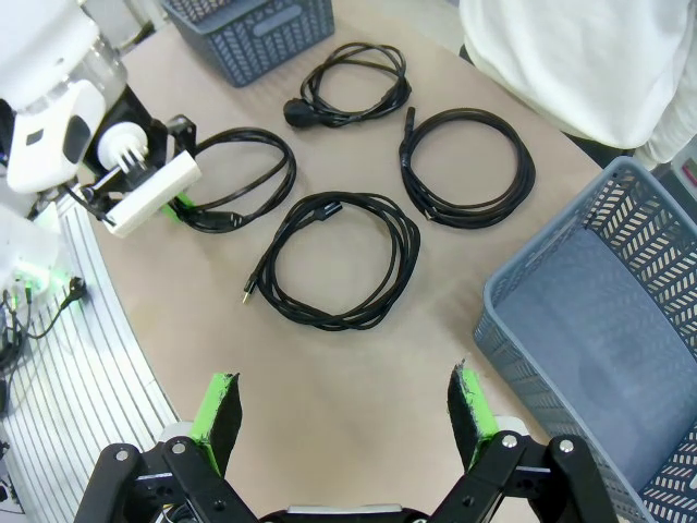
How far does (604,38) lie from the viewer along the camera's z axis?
32.6cm

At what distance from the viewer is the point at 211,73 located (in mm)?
592

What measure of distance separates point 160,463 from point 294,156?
0.458 meters

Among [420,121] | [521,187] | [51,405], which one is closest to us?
[521,187]

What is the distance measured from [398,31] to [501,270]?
492 mm

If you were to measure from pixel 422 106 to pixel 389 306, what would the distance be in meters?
0.286

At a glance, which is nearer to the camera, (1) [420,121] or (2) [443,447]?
(2) [443,447]

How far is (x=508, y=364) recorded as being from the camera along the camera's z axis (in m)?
0.318

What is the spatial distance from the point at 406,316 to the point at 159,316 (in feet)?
0.973

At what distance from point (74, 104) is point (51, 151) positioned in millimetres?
35

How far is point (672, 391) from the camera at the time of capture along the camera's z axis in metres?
0.322

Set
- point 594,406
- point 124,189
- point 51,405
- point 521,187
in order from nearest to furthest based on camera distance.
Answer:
1. point 124,189
2. point 594,406
3. point 521,187
4. point 51,405

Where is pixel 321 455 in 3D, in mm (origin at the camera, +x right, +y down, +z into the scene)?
(-26, 187, 368)

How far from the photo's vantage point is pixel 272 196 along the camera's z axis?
46.7cm

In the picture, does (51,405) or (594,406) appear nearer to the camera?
(594,406)

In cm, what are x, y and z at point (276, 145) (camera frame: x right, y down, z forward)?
(-9.5, -16.7, 50.4)

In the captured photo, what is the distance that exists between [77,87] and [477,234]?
1.331 ft

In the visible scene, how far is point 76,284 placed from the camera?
24.38 inches

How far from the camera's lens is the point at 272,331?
1.380 feet

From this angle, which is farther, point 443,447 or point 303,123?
point 303,123

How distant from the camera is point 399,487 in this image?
1.137ft

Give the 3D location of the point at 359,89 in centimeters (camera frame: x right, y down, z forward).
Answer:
(1.8, -25.9, 52.6)

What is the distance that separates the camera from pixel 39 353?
61.8cm
